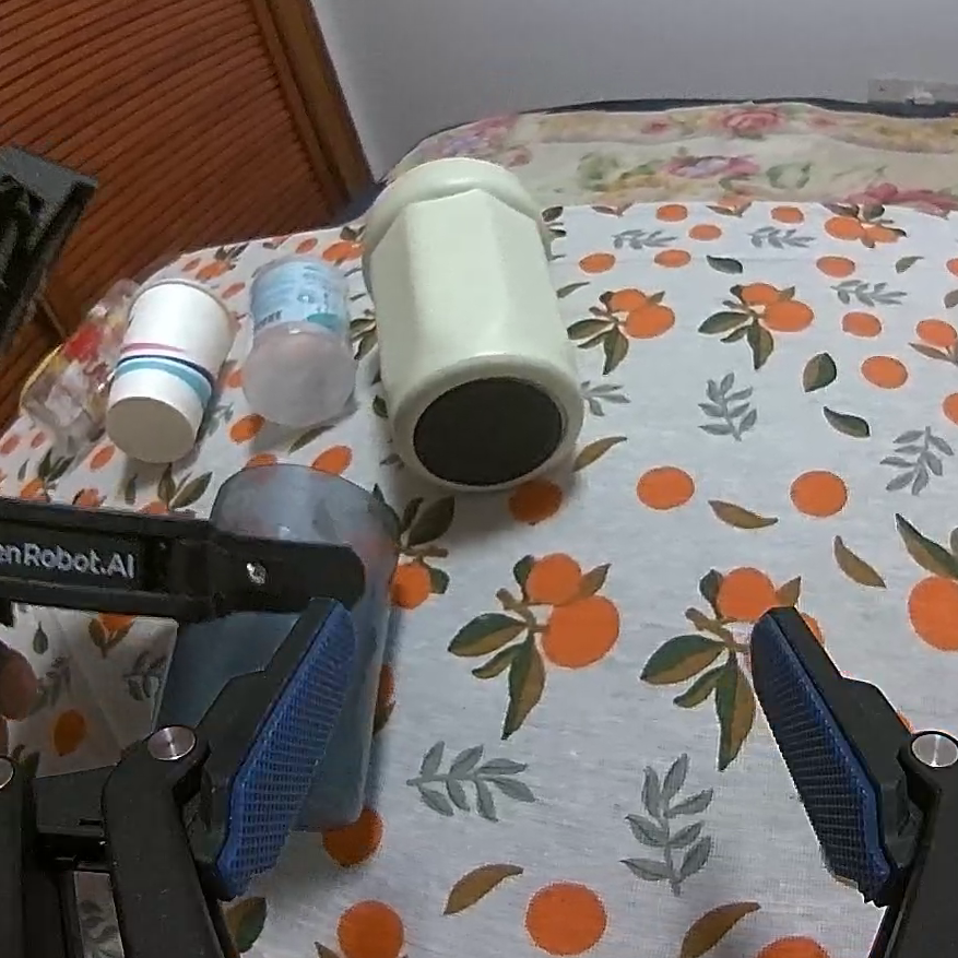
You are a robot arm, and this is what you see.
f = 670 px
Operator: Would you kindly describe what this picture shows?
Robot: A black gripper with blue textured pads reaches over a white cloth printed with oranges and leaves, on which several cups and similar containers are standing.
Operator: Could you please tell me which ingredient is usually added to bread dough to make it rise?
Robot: Yeast
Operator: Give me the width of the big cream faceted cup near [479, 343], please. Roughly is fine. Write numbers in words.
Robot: seven centimetres
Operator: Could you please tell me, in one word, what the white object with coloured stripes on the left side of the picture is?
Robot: Cup
